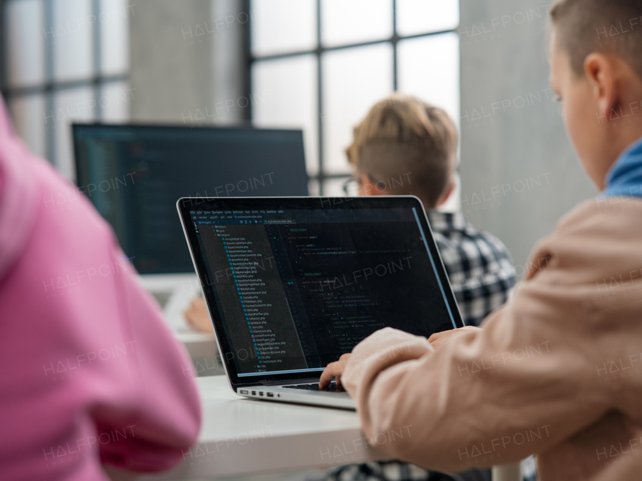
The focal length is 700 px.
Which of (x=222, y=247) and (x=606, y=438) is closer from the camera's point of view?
(x=606, y=438)

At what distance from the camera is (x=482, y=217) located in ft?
7.44

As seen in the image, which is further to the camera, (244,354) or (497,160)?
(497,160)

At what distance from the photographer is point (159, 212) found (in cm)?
179

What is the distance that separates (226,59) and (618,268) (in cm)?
288

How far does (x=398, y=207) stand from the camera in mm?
1030

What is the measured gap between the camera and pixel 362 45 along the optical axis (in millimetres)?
2904

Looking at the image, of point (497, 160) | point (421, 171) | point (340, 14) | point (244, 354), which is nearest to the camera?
point (244, 354)

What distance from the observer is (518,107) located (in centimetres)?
219

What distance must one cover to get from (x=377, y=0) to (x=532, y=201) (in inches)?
46.2

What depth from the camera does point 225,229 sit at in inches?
35.4

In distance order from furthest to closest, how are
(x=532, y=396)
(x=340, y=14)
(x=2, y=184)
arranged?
(x=340, y=14)
(x=532, y=396)
(x=2, y=184)

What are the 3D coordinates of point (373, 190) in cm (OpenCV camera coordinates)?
(12, -11, 160)

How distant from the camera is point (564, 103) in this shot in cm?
78

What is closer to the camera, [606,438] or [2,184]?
[2,184]

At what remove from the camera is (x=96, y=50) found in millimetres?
3879

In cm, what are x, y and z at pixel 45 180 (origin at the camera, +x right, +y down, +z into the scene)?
(-18, -4, 47)

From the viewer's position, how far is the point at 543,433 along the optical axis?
63 cm

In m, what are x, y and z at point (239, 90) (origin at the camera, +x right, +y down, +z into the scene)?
(-0.38, -0.70, 3.31)

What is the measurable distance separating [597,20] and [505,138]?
4.93ft

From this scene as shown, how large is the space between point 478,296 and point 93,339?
107 centimetres

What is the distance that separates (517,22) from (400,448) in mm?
1827

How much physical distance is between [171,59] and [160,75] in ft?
0.29
